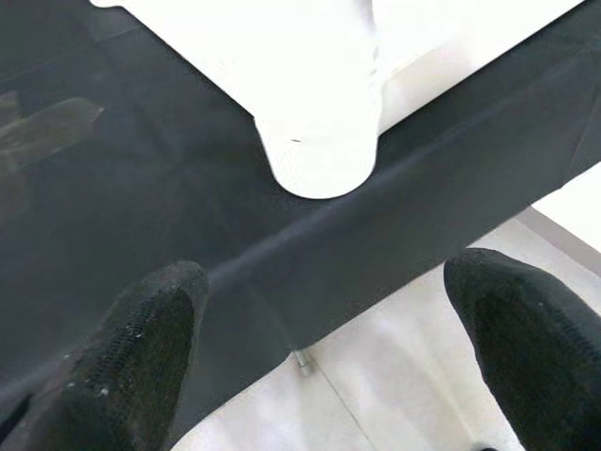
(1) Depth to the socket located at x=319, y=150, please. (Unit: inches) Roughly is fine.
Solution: 8 in.
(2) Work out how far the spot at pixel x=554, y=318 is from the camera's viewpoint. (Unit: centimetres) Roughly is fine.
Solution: 6 cm.
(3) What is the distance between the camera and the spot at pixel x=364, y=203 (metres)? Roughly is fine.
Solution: 0.24 m.
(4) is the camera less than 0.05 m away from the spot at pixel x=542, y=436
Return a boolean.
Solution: False
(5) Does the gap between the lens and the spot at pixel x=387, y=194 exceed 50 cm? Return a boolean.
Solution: False
